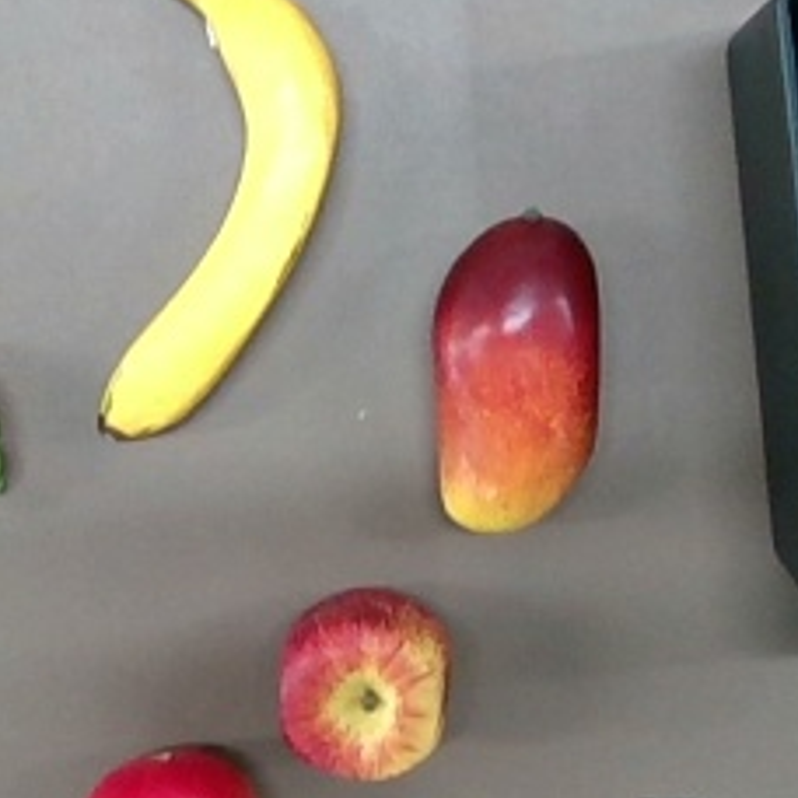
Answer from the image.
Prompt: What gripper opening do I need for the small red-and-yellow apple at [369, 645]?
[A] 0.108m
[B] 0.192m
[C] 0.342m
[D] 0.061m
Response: D

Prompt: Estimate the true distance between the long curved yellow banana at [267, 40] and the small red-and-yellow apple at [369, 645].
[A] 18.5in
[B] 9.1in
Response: B

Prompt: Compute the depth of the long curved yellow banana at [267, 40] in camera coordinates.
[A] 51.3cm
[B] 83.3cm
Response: A

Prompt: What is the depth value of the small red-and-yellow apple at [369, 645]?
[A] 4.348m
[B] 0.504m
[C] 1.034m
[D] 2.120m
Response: B

